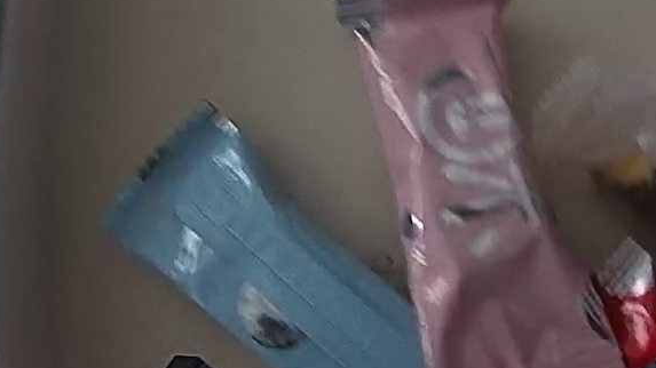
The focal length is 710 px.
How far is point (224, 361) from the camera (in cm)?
16.2
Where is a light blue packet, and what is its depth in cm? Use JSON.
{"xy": [199, 214], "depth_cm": 15.1}
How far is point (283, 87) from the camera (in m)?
0.170
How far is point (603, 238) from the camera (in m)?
0.164
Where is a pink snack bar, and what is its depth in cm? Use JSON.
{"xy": [511, 317], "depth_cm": 14.4}
